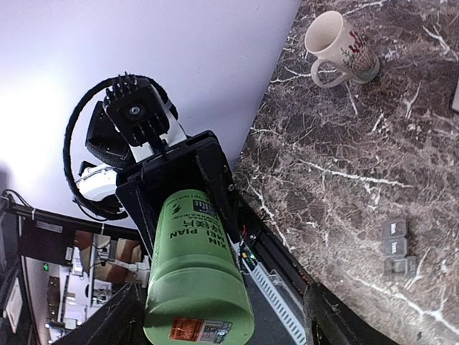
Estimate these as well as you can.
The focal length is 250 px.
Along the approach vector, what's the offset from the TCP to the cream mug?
Approx. 0.348 meters.
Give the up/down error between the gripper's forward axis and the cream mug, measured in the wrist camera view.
Up 0.109 meters.
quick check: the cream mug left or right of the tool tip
Right.
